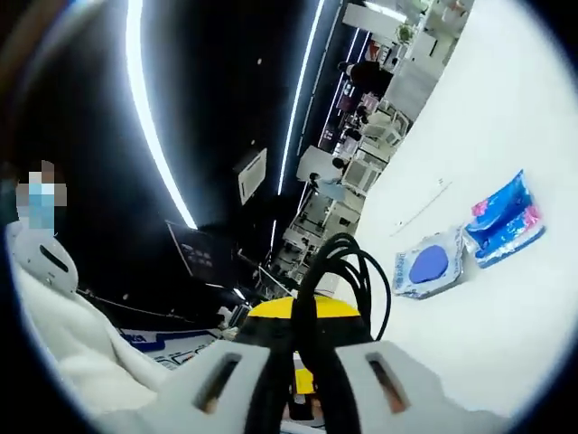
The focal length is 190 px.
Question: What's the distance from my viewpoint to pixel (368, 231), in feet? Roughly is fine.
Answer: 3 feet.

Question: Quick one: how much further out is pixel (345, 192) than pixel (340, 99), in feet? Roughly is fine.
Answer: 3 feet.

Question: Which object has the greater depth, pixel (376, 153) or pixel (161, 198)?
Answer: Pixel (376, 153).

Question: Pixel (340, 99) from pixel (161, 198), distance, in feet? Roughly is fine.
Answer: 11 feet.

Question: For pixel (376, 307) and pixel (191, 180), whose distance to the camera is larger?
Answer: Pixel (191, 180).

